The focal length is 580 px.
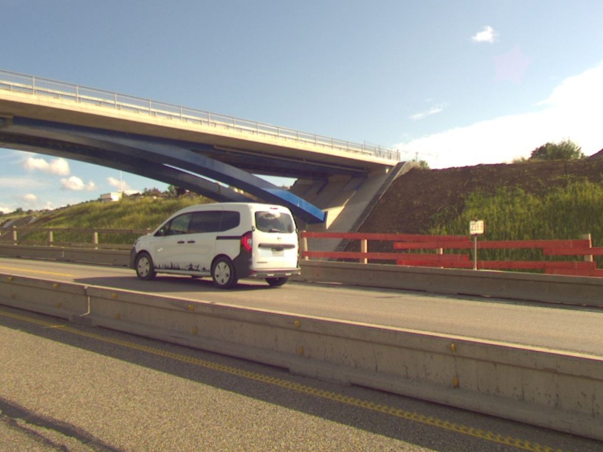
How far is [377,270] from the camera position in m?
12.9

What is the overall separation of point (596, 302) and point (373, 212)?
43.1m

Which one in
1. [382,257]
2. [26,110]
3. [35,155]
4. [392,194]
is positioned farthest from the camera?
[392,194]

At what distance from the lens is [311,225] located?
1052 cm

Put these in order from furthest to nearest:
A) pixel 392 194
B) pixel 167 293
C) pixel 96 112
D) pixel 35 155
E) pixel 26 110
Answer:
pixel 392 194, pixel 35 155, pixel 96 112, pixel 26 110, pixel 167 293

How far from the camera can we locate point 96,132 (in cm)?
3517

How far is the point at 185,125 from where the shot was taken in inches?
1475

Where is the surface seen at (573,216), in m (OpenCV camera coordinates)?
(19.10, -0.67, 40.84)

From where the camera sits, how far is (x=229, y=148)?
43626 mm

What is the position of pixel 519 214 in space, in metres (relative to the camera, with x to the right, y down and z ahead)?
(16.31, -0.87, 43.57)

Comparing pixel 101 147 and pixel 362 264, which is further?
pixel 101 147

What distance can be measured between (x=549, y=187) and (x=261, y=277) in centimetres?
4068

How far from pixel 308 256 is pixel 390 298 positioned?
1.78m

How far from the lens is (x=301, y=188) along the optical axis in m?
65.0

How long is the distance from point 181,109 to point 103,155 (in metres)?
7.88

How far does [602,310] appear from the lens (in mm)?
9640

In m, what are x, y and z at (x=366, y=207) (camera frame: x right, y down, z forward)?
(6.11, -1.72, 54.37)

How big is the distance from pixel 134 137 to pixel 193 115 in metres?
4.11

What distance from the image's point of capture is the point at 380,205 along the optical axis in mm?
53627

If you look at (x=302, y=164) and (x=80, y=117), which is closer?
(x=80, y=117)

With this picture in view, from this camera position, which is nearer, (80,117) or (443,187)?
(80,117)

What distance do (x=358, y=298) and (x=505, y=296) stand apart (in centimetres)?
282

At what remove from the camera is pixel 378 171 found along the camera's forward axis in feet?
194
